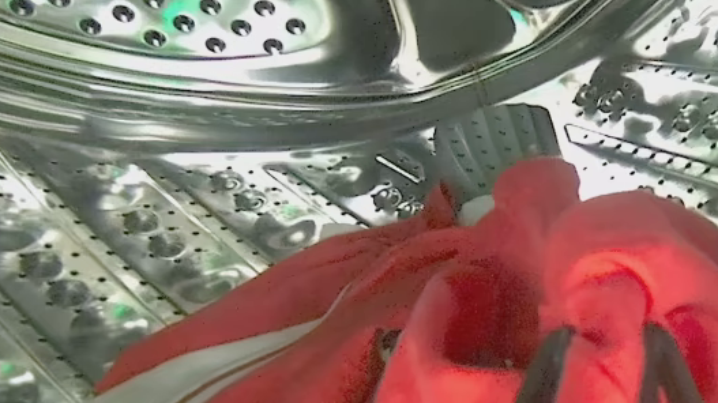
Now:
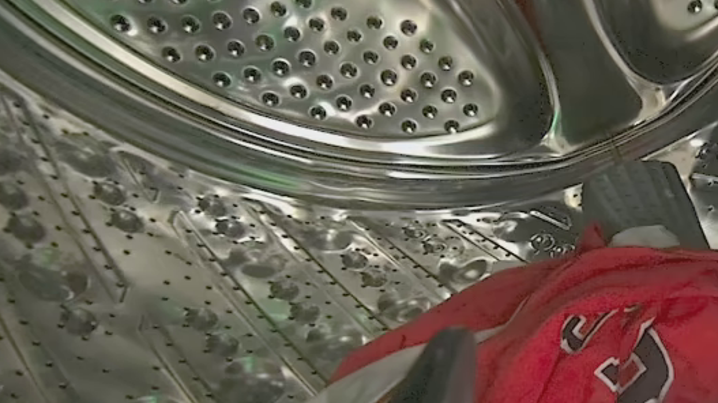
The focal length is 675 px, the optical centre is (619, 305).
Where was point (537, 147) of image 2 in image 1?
[384, 76]
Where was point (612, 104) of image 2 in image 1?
[476, 26]
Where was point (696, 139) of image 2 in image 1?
[576, 78]
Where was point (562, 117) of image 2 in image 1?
[414, 40]
